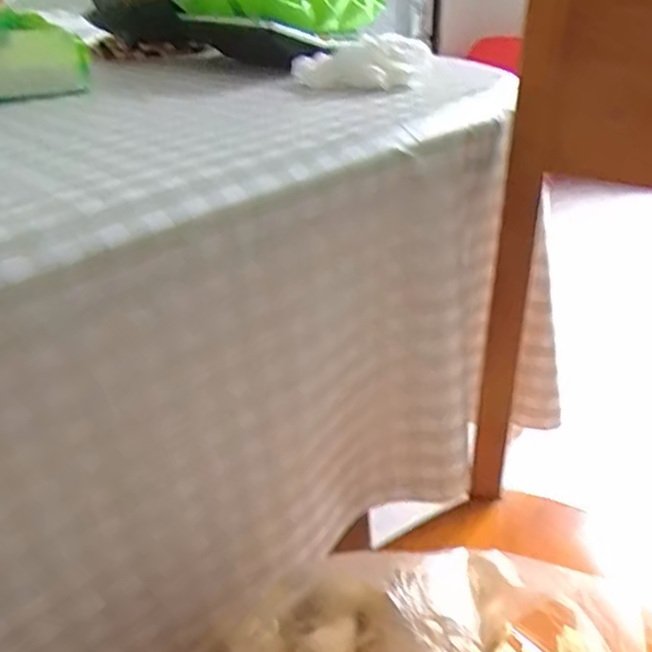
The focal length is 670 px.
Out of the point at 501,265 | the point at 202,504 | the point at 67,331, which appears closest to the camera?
the point at 67,331

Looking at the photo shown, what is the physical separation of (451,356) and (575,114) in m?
0.190

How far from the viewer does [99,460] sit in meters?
0.327

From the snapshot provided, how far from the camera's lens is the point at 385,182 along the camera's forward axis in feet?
1.343

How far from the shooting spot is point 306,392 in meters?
0.414

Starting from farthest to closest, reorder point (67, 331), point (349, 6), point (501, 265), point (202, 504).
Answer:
point (349, 6) → point (501, 265) → point (202, 504) → point (67, 331)

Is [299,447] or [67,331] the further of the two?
[299,447]

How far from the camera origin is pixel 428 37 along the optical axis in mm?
2357

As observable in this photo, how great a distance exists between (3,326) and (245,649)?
187mm

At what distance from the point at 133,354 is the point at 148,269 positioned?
1.65 inches

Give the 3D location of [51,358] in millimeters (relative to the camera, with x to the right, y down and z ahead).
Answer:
(-122, 15, 296)

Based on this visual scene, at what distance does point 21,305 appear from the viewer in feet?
0.923

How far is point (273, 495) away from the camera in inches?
16.49

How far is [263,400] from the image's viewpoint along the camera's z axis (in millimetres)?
390

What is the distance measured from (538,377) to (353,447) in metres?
0.224

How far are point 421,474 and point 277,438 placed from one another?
0.159 metres

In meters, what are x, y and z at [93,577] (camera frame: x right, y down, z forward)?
(-0.124, 0.134, 0.354)

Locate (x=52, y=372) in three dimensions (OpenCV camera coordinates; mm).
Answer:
(-122, 21, 298)

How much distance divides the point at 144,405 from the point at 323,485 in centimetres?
17.5

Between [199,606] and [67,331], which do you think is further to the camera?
[199,606]

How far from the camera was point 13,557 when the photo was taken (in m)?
0.321

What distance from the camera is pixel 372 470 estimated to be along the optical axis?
0.510 m

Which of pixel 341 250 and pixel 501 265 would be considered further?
pixel 501 265
